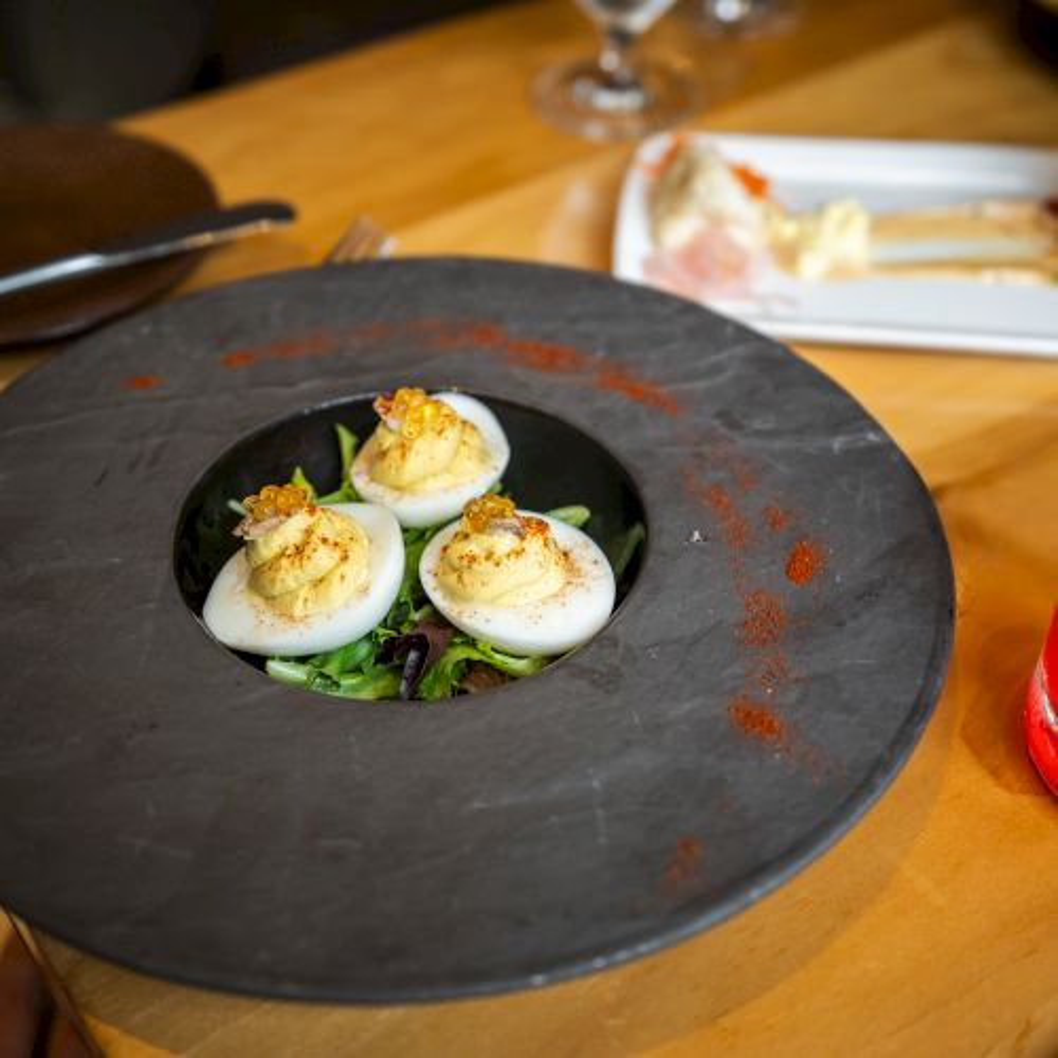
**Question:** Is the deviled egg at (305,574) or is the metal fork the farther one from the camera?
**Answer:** metal fork

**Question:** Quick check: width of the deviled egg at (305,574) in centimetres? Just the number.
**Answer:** 5.0

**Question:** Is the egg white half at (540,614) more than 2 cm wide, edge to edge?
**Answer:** Yes

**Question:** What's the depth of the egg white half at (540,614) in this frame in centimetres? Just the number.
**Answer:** 59.0

